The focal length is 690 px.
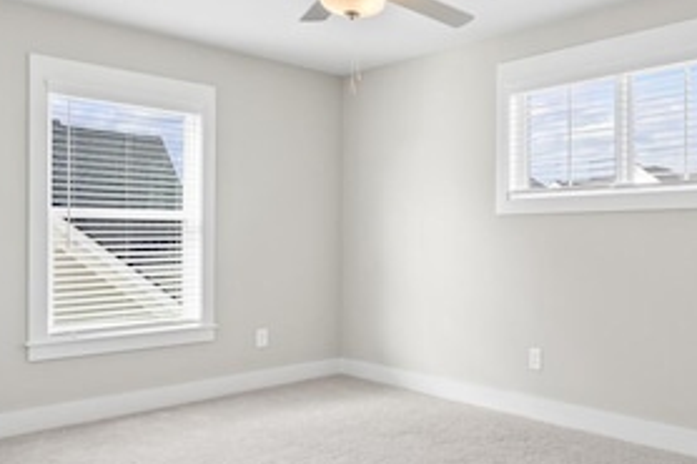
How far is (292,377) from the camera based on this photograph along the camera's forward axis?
5551 mm

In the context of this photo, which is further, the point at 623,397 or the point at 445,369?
the point at 445,369

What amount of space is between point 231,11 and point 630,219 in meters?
2.65

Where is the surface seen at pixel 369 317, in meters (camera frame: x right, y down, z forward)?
(0.21, 0.69, 5.59)

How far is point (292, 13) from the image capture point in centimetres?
433

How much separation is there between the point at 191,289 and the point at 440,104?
2191 mm

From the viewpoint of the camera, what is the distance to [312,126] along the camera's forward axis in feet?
18.7

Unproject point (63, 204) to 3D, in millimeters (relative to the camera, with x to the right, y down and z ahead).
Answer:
(-1663, -157, 4657)

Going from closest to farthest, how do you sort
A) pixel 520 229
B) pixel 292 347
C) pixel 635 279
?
pixel 635 279 < pixel 520 229 < pixel 292 347

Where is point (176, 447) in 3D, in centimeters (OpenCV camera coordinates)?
(-88, 118, 398)

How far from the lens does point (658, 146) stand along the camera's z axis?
143 inches

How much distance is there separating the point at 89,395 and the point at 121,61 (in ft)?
6.93

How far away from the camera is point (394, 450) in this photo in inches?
147

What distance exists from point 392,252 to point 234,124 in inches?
58.1

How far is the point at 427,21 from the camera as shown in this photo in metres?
4.30

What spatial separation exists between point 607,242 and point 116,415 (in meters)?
3.26

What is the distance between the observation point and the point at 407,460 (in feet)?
11.7

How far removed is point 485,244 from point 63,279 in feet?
8.63

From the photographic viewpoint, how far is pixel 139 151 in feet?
16.3

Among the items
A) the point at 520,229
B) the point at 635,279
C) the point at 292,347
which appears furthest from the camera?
the point at 292,347

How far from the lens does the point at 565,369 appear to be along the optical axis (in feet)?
13.3

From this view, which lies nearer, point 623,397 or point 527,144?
point 623,397

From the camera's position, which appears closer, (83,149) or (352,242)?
(83,149)
